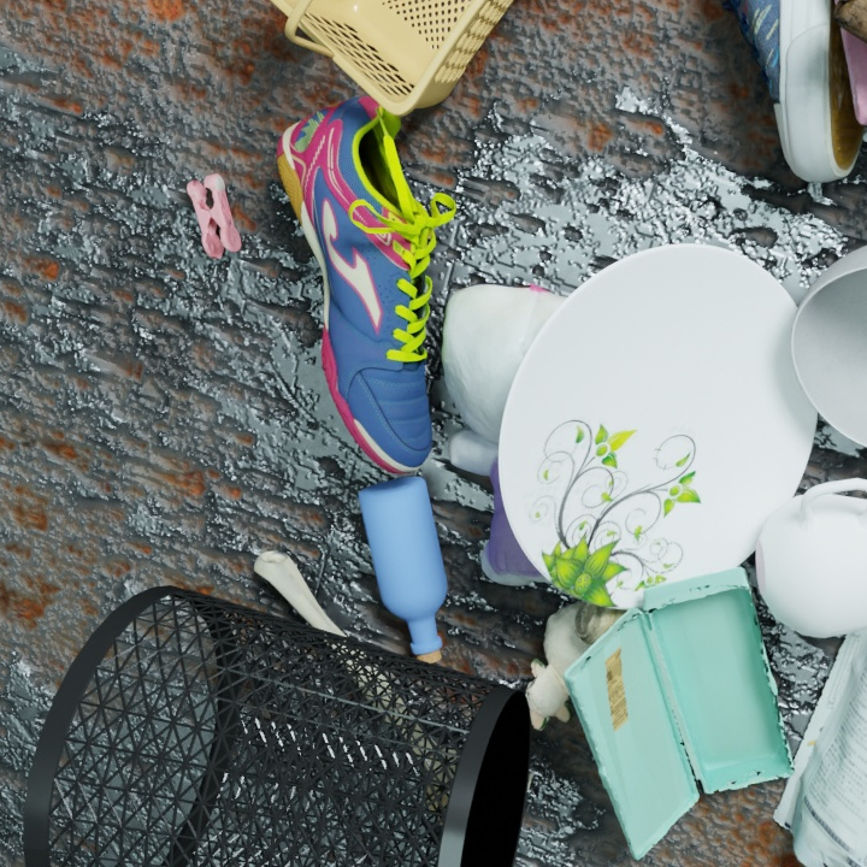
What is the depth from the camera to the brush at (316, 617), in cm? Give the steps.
Opposite edges: (263, 553), (471, 802)
Physical size parallel to the image plane ≈ 23.6 cm
Size in the image = √((471 − 263)² + (802 − 553)²) = 324 px
Focal length ≈ 1100 px
Distance from the camera = focal length × physical size ÷ size in the image = 1100 × 23.6 ÷ 324 = 80.1 cm
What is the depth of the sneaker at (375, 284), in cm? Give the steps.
Opposite edges: (342, 101), (423, 463)
Physical size parallel to the image plane ≈ 23.7 cm
Size in the image = √((423 − 342)² + (463 − 101)²) = 371 px
Distance from the camera = focal length × physical size ÷ size in the image = 1100 × 23.7 ÷ 371 = 70.3 cm
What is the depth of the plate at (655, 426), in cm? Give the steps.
Opposite edges: (633, 254), (630, 606)
Physical size parallel to the image plane ≈ 21.7 cm
Size in the image = √((633 − 630)² + (606 − 254)²) = 352 px
Distance from the camera = focal length × physical size ÷ size in the image = 1100 × 21.7 ÷ 352 = 67.8 cm
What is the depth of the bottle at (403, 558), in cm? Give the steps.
Opposite edges: (390, 480), (430, 662)
Physical size parallel to the image plane ≈ 13.1 cm
Size in the image = √((430 − 390)² + (662 − 480)²) = 186 px
Distance from the camera = focal length × physical size ÷ size in the image = 1100 × 13.1 ÷ 186 = 77.5 cm
